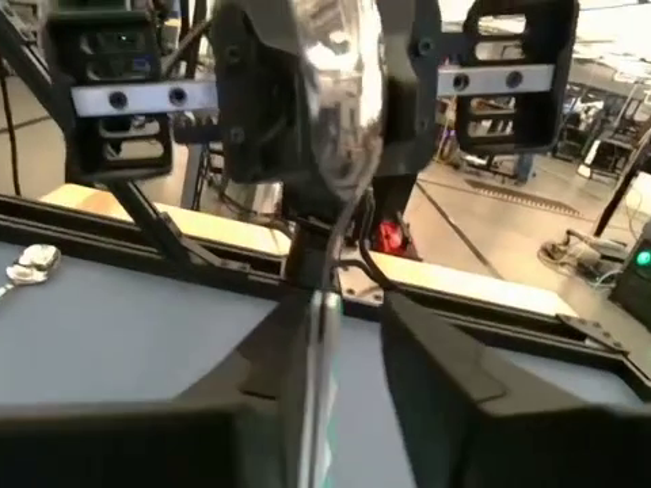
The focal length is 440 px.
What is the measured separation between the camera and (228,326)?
0.402 m

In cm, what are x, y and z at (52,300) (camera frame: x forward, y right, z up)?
(36.5, -23.6, -4.9)

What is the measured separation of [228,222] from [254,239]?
0.057 m

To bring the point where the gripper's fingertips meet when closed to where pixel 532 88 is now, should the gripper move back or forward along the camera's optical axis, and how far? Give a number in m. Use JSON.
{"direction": "forward", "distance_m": 0.061}

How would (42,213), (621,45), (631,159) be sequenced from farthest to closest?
(621,45) → (631,159) → (42,213)

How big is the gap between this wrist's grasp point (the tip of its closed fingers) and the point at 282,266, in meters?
0.385

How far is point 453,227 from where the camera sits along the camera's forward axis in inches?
144.72

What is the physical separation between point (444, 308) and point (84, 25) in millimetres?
463

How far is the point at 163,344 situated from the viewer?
354 millimetres

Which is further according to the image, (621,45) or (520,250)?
(621,45)

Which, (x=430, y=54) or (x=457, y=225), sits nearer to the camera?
(x=430, y=54)

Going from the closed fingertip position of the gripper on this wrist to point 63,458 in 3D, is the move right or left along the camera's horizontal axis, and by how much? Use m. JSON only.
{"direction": "left", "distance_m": 0.025}

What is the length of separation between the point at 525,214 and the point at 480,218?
673 millimetres

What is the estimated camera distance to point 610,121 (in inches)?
167.04

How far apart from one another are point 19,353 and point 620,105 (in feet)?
16.473

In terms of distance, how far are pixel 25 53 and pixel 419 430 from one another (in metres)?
0.435

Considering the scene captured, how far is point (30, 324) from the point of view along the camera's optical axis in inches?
13.08

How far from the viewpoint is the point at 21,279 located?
36.6cm

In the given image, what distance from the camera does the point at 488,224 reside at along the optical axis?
3979mm

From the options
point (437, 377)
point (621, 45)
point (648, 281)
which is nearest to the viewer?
point (437, 377)

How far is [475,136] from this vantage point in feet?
0.604

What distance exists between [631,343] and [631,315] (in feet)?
1.402

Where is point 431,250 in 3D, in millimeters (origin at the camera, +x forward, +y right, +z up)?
(3104, 727, -41)

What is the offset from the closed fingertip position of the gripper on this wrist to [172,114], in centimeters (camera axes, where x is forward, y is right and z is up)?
(4.6, -5.8, 6.5)

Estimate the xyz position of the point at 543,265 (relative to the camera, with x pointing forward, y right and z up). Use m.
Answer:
(3.372, 1.602, -0.155)

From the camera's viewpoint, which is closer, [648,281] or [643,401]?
[643,401]

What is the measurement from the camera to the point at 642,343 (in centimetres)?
261.4
